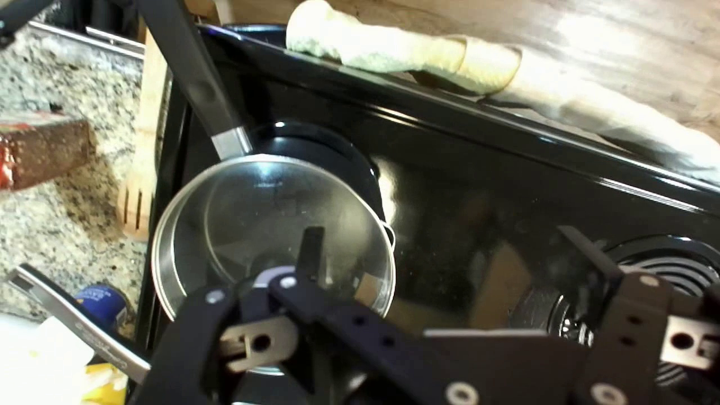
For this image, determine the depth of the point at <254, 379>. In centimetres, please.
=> I'd say 40.5 centimetres.
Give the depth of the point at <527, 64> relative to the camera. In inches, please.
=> Depth: 18.2 inches.
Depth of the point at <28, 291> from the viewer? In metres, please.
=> The point at <28, 291> sits about 0.345 metres away.
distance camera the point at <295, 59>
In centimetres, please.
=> Approximately 39.6 centimetres.
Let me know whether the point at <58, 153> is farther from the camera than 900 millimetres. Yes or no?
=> no
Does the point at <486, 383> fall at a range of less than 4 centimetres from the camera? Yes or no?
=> no
